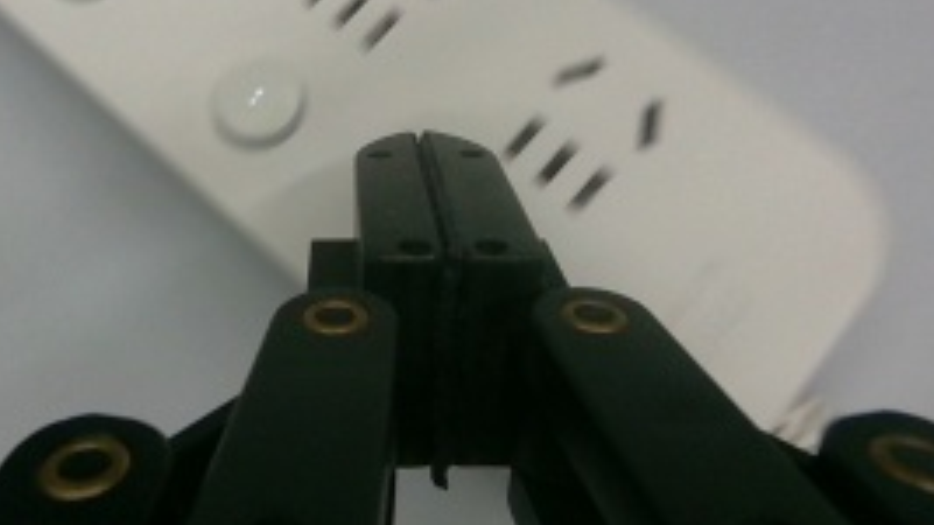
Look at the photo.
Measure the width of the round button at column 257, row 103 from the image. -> around 1.5 cm
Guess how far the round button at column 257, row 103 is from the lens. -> around 12.5 cm
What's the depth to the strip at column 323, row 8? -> around 13.0 cm
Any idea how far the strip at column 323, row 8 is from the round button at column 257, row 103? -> around 2.1 cm
